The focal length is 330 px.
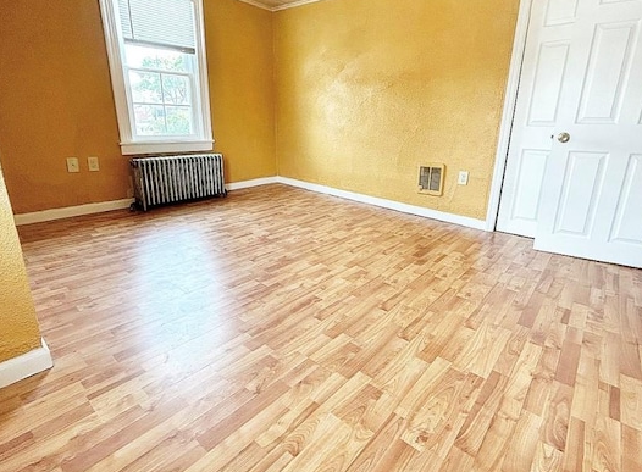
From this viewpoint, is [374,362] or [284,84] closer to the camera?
[374,362]

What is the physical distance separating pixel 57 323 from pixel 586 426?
2.28 metres

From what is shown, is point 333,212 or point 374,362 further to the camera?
point 333,212

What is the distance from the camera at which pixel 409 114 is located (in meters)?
3.39

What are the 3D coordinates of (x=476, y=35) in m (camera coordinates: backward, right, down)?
(-2.77, 1.35, -1.74)

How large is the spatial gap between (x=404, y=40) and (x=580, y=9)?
1.47 metres

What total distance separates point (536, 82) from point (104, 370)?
11.1 ft

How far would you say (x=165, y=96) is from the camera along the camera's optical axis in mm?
3613

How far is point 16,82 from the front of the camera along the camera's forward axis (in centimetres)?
275

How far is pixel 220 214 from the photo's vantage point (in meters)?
3.50

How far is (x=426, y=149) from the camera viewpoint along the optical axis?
3.34 meters

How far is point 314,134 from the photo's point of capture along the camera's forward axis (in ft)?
14.4

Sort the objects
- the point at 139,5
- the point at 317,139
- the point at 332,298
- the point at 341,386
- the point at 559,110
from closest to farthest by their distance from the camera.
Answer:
the point at 341,386 < the point at 332,298 < the point at 559,110 < the point at 139,5 < the point at 317,139

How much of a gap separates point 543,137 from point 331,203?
2210 mm

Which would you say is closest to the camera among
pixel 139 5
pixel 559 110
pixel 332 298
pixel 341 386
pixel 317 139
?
pixel 341 386

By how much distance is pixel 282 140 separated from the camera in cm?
479

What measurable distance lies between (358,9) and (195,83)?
200 centimetres

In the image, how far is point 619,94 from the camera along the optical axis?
2.15 meters

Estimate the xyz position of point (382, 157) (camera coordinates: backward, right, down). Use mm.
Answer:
(-3742, 710, -902)

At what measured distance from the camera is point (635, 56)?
205 centimetres

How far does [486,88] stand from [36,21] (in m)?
3.86

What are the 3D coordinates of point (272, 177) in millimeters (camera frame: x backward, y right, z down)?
(-4982, -720, -895)

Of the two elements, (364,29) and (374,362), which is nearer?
(374,362)
